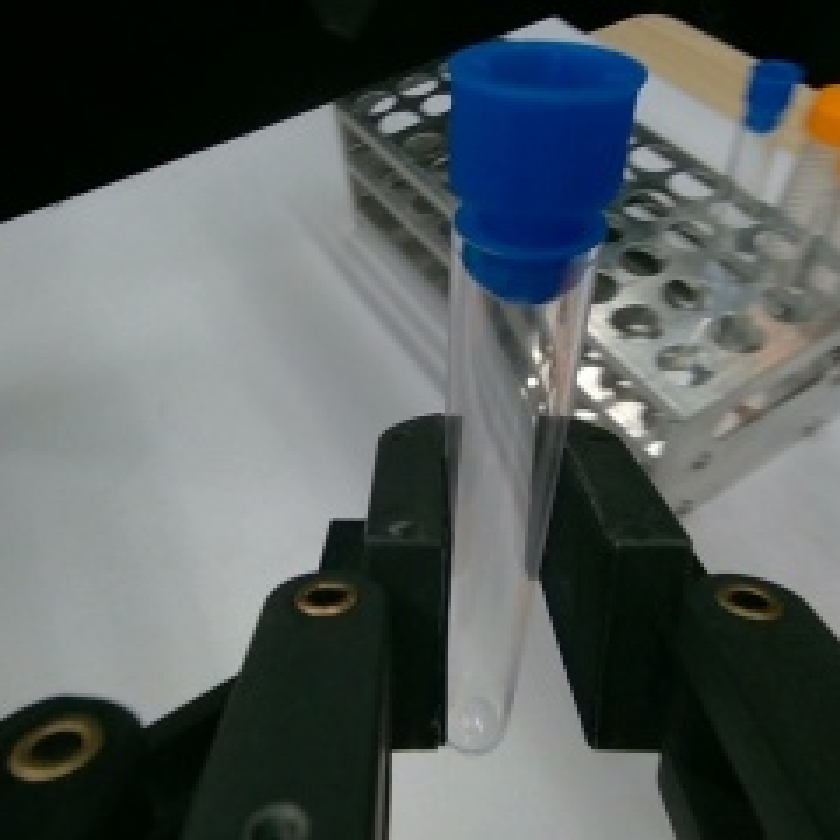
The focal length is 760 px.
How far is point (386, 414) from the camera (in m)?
0.34
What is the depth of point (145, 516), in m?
0.32
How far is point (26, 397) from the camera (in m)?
0.37
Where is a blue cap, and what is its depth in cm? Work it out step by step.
Pixel: (572, 138)
Opposite edges: (547, 43), (547, 299)
Size in the image = 299 - 43 = 256 px
True size ≈ 2.0 cm
Depth = focal length × true size / size in the image = 760 × 2.0 / 256 = 5.9 cm
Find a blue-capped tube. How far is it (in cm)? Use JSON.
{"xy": [505, 365], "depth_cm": 6.8}
